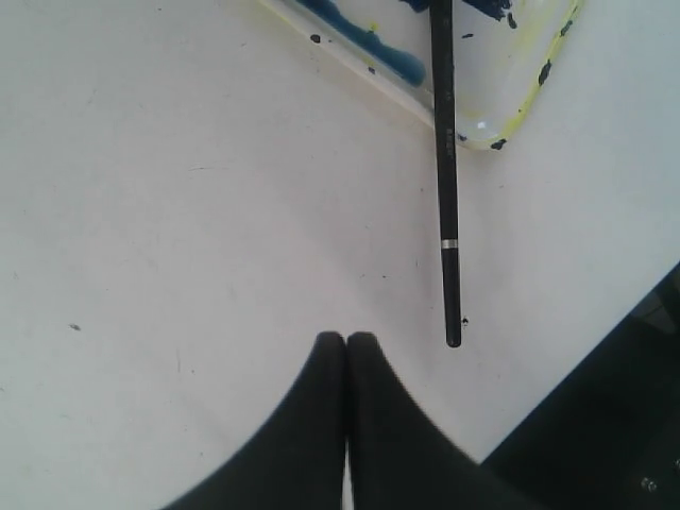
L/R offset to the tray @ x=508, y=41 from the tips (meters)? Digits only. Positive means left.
-0.100

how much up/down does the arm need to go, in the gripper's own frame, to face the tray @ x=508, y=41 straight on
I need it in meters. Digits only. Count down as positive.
-0.067

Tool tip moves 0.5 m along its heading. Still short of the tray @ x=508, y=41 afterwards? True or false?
false

